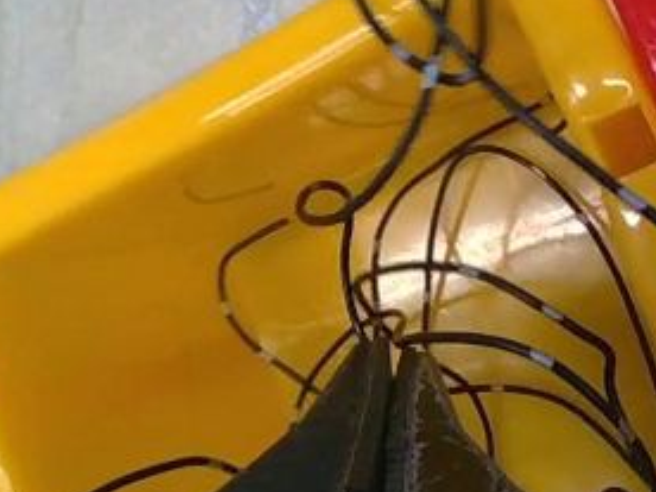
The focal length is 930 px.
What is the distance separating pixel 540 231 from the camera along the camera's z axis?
182 mm

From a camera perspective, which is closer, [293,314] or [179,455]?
[179,455]

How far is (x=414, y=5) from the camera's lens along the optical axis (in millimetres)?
116

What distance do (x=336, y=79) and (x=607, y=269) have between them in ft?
0.26

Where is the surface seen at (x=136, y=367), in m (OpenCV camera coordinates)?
(-0.034, 0.022, 0.175)

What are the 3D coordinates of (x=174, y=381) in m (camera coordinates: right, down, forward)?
(-0.029, 0.026, 0.182)

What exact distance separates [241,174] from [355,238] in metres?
0.05

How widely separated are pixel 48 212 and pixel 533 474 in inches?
4.19

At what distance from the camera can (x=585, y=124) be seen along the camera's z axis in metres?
0.10

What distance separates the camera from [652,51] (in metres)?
0.10

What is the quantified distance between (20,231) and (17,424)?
30 millimetres

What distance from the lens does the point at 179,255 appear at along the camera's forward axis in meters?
0.18

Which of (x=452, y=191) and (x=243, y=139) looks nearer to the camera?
(x=243, y=139)

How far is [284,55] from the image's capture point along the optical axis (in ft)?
0.41

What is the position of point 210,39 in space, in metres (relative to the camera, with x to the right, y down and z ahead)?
(-0.027, -0.049, 0.223)

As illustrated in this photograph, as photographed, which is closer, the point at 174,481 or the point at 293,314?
the point at 174,481

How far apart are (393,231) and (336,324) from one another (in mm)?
25

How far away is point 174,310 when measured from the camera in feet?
0.62

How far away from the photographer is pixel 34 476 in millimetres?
150

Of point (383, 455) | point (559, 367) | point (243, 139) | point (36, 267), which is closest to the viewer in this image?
point (383, 455)

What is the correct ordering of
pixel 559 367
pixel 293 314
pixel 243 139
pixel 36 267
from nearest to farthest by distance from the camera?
1. pixel 243 139
2. pixel 36 267
3. pixel 559 367
4. pixel 293 314

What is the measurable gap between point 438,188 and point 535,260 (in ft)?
0.08

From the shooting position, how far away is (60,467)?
6.03 inches
